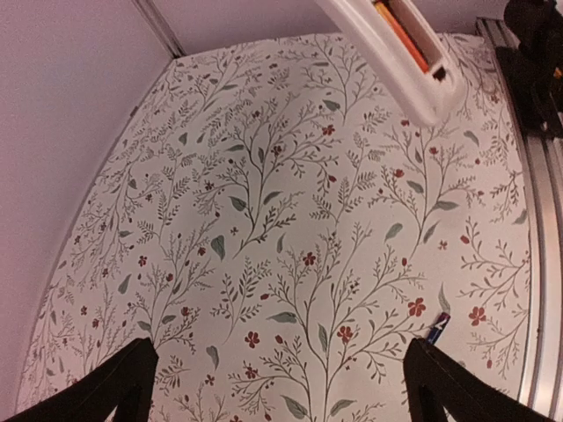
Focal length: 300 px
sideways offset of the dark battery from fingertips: Right by 5.8 inches
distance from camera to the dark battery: 9.4 inches
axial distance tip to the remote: 3.3 inches
